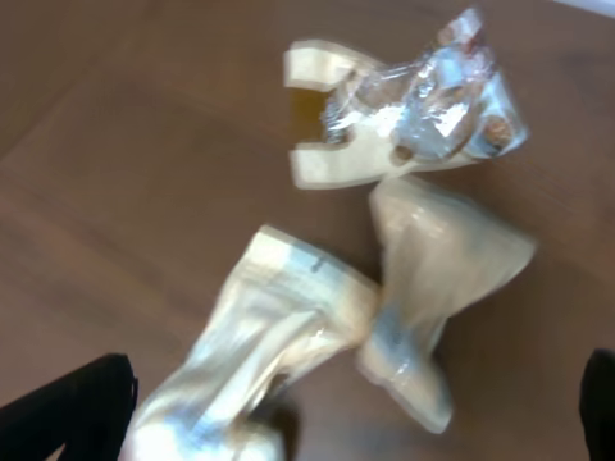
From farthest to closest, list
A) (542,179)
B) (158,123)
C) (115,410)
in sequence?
(158,123), (542,179), (115,410)

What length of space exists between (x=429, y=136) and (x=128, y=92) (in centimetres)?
36.3

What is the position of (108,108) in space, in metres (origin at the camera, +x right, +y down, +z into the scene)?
(-0.239, -0.147, 0.511)

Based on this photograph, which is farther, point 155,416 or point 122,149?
point 122,149

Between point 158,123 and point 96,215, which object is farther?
point 158,123

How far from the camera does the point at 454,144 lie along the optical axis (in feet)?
1.39

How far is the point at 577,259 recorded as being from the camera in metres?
0.37

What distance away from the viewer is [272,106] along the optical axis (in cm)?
48.4

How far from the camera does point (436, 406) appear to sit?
0.31m

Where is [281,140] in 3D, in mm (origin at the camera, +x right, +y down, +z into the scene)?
(-28, -100, 464)

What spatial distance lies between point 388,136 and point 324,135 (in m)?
0.07

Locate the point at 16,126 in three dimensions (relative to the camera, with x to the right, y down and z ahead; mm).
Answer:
(-349, -125, 514)

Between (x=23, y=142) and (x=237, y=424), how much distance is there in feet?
1.39

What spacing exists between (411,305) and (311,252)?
10.1 cm

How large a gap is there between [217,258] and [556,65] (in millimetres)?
439

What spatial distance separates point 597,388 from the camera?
8.6 cm

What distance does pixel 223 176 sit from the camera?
453mm

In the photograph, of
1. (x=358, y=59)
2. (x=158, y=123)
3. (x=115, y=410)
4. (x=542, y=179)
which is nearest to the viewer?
(x=115, y=410)

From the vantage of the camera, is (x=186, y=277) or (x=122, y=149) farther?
(x=122, y=149)

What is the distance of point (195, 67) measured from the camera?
524 mm

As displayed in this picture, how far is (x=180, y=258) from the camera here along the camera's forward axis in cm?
41.9

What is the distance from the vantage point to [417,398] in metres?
0.30

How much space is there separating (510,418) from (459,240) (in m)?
0.15
